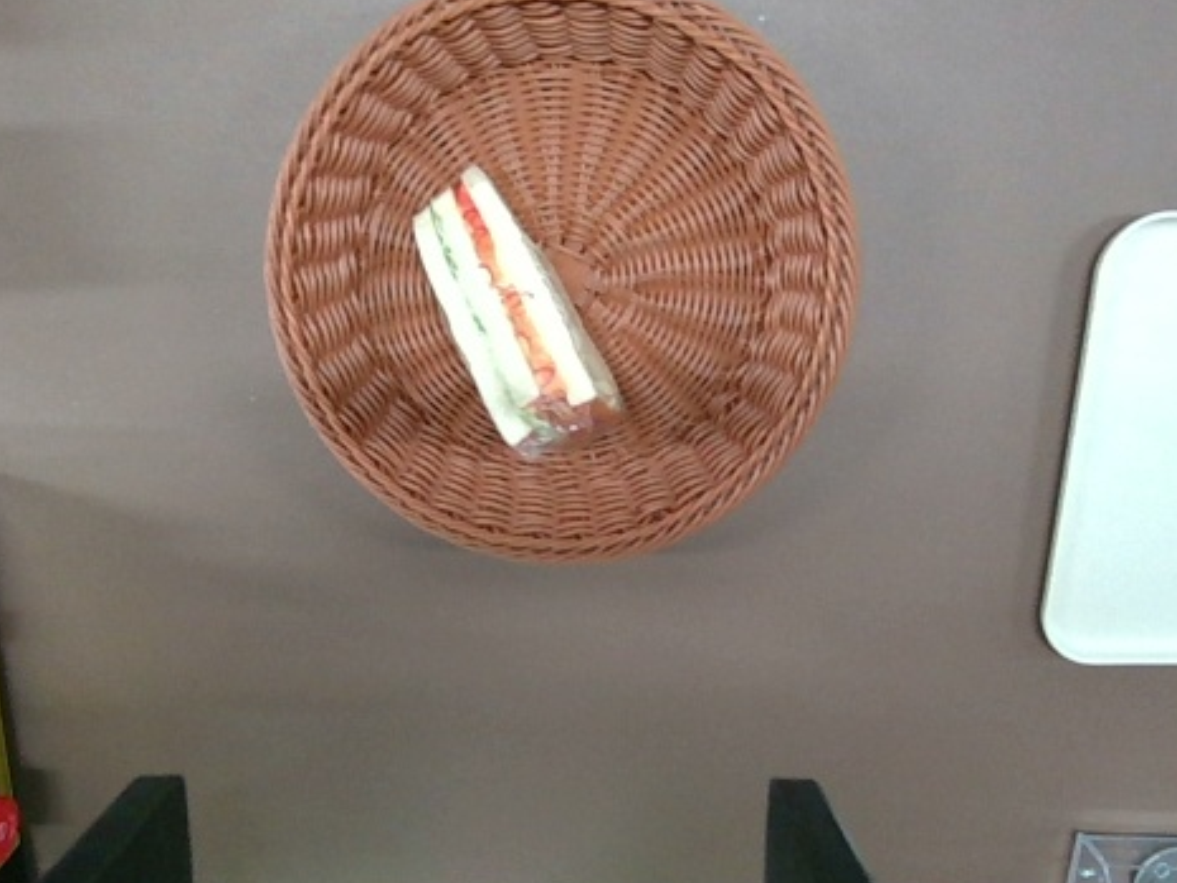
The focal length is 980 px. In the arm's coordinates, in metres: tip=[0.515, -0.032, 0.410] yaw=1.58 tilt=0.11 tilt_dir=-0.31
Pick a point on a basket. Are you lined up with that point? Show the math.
Basket: pixel (656, 148)
Going straight down, the gripper lands at: (549, 426)
Offset right in the image: about 0.053 m
Offset up in the image: about 0.123 m
Image right, in the arm's axes = (cos(yaw), sin(yaw)) = (cos(1.58), sin(1.58)) = (-0.009, 1.000)
Image up, in the arm's axes = (-sin(yaw), cos(yaw)) = (-1.000, -0.009)
Move = offset right * image right + offset up * image up = 0.053 * (-0.009, 1.000) + 0.123 * (-1.000, -0.009) = (-0.123, 0.052) m
Target = tip + move = (0.515, -0.032) + (-0.123, 0.052) = (0.392, 0.020) m
Length of the move = sqrt((-0.123)^2 + 0.052^2) = 0.134 m
Lined up (within 0.02 m)? 0.134 >= 0.02, so no
